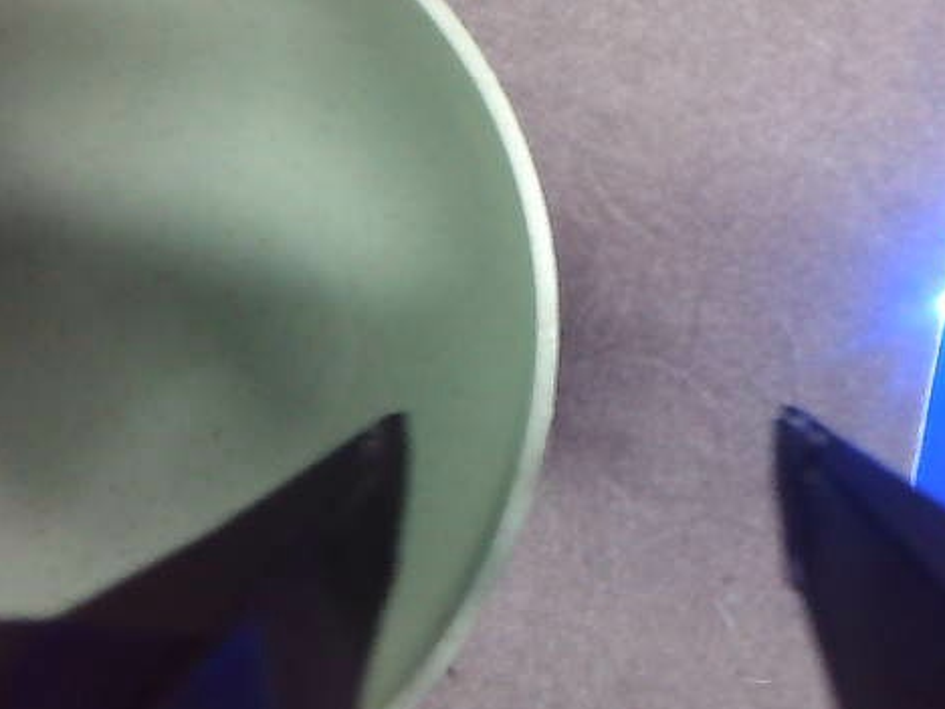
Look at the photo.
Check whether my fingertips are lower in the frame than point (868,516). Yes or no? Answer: No
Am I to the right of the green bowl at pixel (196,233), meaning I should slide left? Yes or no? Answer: Yes
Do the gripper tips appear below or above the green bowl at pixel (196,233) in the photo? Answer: Below
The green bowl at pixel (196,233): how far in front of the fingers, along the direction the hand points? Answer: 9.2 cm
